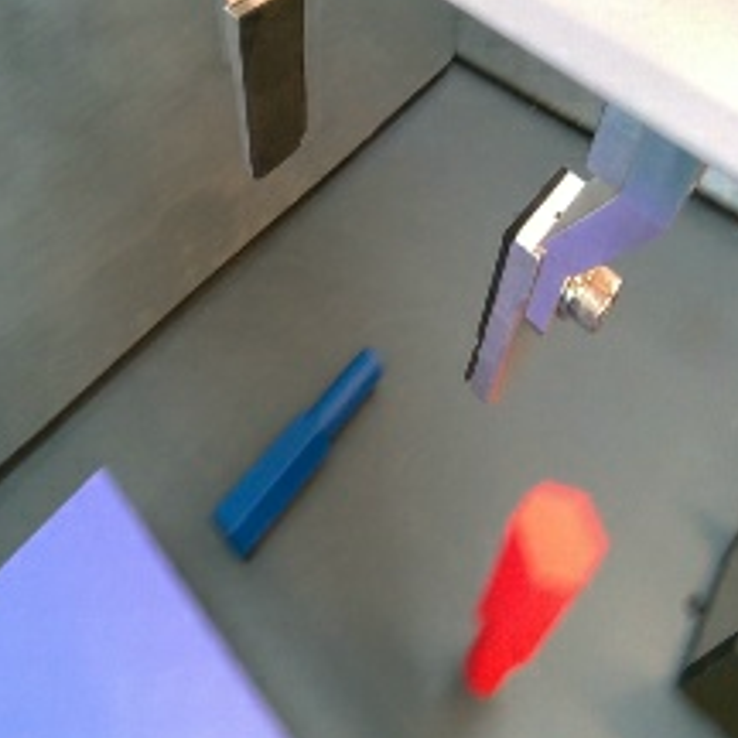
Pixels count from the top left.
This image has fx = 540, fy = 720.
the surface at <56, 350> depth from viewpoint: 26 centimeters.
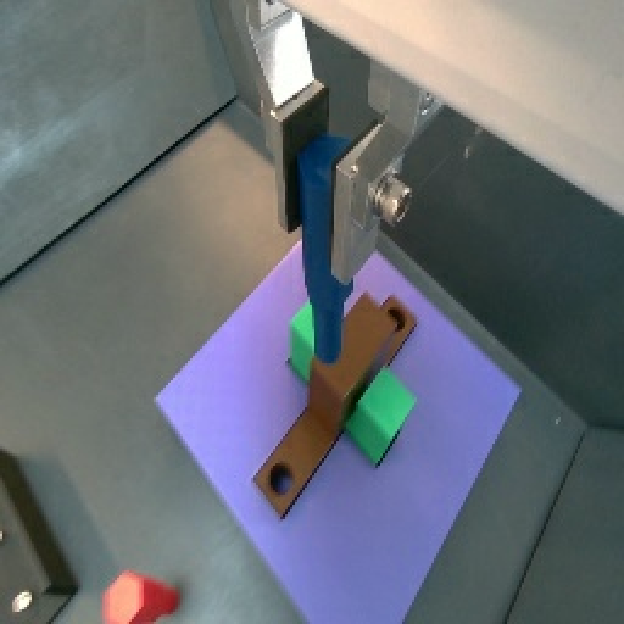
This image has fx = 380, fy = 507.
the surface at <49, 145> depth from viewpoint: 44 centimeters.
